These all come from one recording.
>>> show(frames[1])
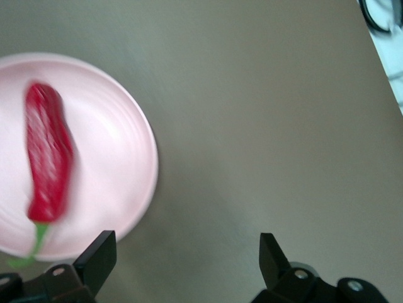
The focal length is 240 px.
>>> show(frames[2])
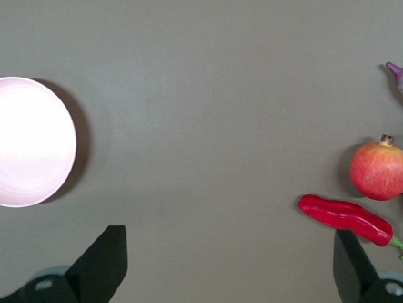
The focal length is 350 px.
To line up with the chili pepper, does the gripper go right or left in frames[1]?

left

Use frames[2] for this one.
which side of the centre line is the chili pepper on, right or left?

right

